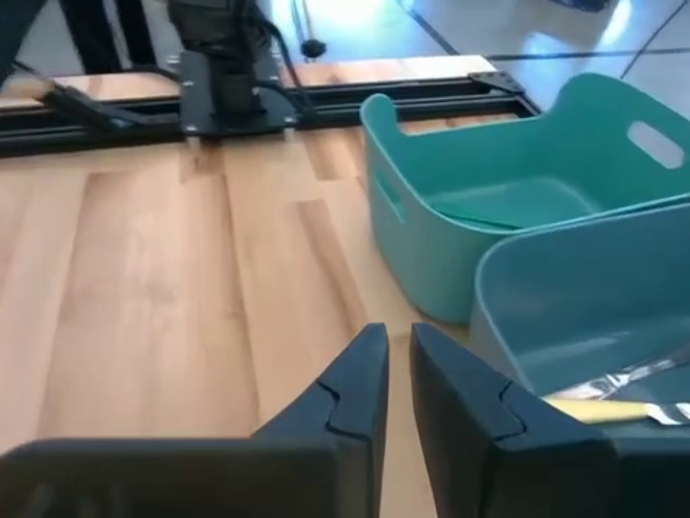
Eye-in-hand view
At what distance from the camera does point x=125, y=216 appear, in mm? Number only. 444
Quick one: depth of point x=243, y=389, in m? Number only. 0.327
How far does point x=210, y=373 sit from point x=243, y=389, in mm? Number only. 27
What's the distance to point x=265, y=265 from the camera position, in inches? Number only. 16.1
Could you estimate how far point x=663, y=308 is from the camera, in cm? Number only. 36.6
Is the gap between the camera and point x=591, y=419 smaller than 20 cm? no
